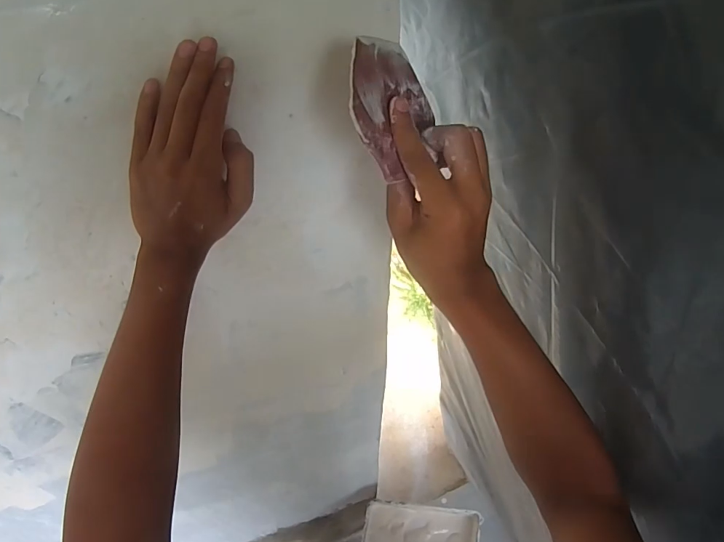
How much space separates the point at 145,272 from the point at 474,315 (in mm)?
251

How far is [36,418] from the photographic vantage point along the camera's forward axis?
402 millimetres

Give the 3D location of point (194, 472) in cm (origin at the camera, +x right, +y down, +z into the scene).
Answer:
(-27.3, 31.9, 63.2)

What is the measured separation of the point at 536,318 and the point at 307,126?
10.93 inches

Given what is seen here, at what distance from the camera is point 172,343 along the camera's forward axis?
0.304 metres

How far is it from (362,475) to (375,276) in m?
0.585

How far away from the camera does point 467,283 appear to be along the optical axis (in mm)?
321

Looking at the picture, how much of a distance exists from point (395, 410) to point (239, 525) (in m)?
0.940

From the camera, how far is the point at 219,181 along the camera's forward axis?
0.298m

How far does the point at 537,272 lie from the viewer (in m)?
0.389

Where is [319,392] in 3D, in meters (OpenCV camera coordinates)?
(-0.059, 0.169, 0.609)

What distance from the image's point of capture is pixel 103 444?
0.234 meters

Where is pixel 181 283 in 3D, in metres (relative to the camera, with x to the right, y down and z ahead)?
(-0.135, 0.006, 0.317)

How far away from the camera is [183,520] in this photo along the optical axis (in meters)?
0.744

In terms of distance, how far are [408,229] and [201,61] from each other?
0.613 ft

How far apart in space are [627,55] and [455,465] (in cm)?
145.8

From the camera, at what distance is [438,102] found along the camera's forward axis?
0.454 m

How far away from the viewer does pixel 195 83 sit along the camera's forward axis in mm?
268
